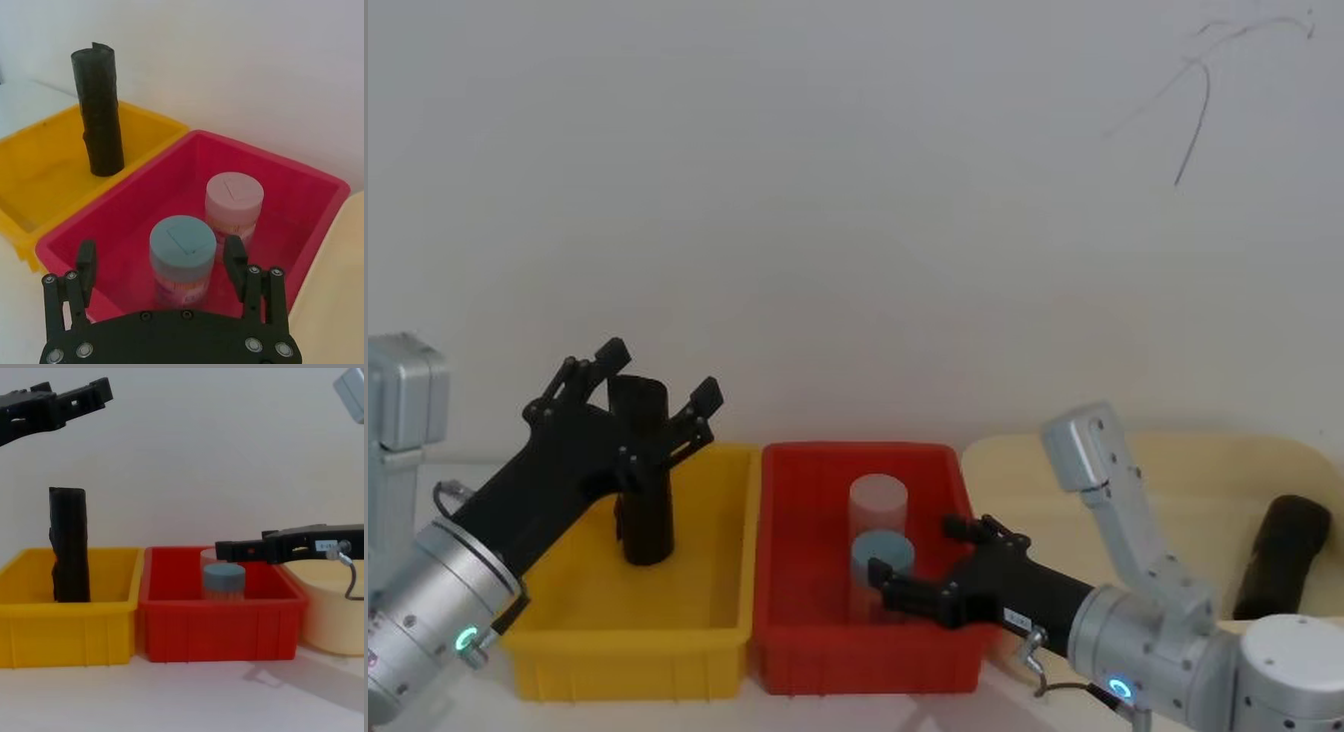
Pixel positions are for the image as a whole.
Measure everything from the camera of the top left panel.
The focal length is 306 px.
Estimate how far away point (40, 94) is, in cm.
62.5
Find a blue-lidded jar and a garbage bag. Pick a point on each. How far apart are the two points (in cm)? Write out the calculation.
Blue-lidded jar: at (182, 252), depth: about 21.2 cm
Garbage bag: at (98, 108), depth: about 34.5 cm
Gap across the image: about 15.4 cm
Depth gap = 34.5 - 21.2 = 13.3 cm
Straight-line distance = sqrt(gap across the image^2 + depth gap^2) = sqrt(15.4^2 + 13.3^2) = 20.3 cm
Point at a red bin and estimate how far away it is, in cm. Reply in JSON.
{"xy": [317, 186], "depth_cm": 29.1}
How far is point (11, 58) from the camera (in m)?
0.709
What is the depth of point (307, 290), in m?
0.197
